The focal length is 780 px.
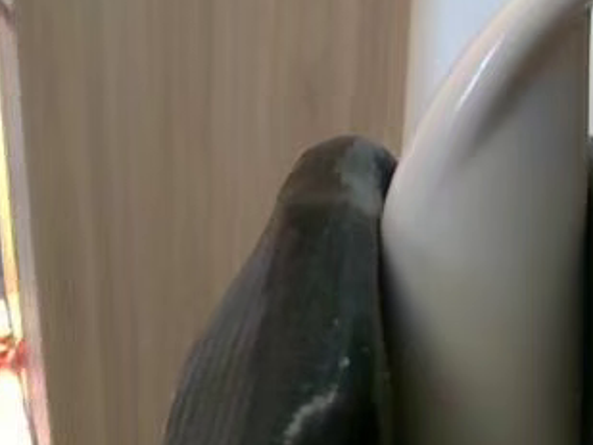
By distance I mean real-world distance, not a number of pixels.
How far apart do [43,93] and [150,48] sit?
0.12 m

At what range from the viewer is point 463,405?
0.07m

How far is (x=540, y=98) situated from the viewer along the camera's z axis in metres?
0.06

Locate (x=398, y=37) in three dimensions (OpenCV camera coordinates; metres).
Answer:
(0.124, -0.227, 0.929)

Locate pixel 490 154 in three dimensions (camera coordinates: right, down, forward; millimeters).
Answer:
(16, -6, 63)

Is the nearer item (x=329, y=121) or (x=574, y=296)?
(x=574, y=296)

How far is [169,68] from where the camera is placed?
0.85 meters

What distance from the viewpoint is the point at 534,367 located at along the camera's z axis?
0.07m

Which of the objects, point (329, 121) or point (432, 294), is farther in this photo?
point (329, 121)

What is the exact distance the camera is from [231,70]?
2.855 feet

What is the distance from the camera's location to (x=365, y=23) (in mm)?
908

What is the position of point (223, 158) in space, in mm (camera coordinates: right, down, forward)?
(-82, -75, 904)

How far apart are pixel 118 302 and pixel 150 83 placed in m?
0.26

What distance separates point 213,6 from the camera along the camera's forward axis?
0.84 m

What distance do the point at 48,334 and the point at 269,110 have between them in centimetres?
35.1

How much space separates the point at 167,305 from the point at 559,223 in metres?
0.90

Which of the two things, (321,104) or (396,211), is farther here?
(321,104)

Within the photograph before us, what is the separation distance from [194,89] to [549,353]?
0.82 meters

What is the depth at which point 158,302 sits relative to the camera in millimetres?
940

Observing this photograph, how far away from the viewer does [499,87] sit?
0.06m

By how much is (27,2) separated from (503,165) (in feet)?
2.61
